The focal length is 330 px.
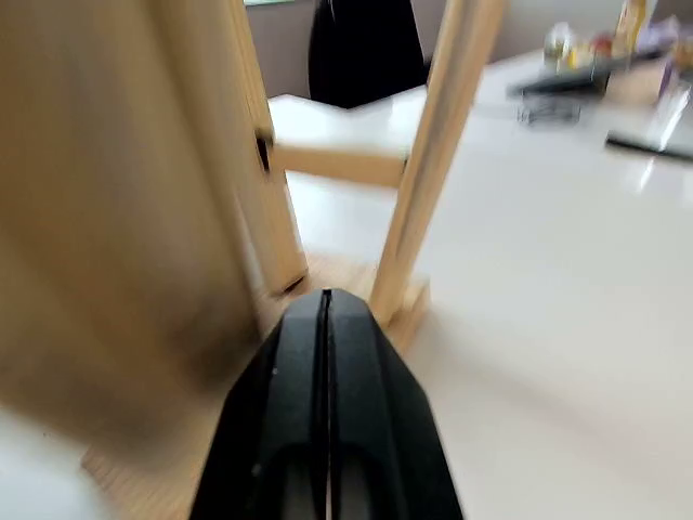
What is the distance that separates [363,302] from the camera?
0.084m

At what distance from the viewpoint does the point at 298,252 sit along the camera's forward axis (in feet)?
0.844

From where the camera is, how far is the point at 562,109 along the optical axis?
0.664 metres

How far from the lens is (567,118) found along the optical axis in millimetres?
631

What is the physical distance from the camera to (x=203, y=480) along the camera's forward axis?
5.5 cm

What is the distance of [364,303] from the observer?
84 mm

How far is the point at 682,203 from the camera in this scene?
0.382 meters

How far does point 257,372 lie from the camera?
0.222 feet

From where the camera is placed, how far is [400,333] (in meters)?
0.236
